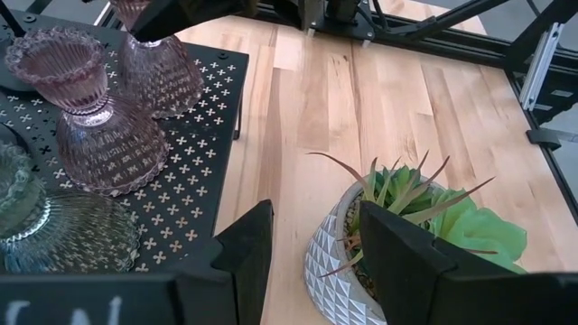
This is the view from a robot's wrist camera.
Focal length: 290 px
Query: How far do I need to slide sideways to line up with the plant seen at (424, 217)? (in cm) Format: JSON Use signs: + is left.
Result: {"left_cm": -8.1}
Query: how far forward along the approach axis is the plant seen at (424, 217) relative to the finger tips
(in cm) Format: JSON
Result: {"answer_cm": 7.8}
